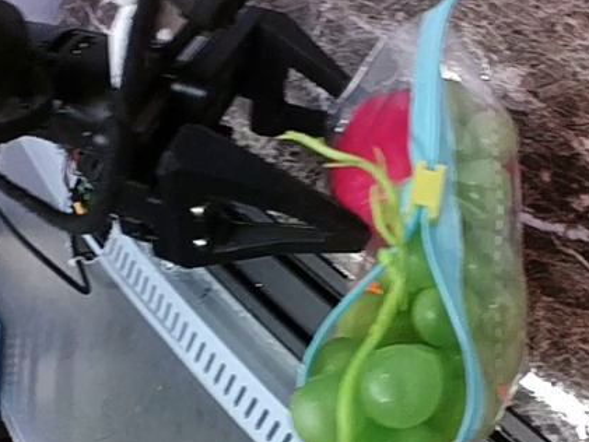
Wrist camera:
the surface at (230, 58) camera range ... 18.5 cm
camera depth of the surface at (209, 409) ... 30.8 cm
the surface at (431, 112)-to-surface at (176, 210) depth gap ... 3.9 cm
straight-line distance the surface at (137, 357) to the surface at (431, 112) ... 31.4 cm
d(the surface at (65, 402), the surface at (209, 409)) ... 23.1 cm
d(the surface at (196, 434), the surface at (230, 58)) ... 25.8 cm
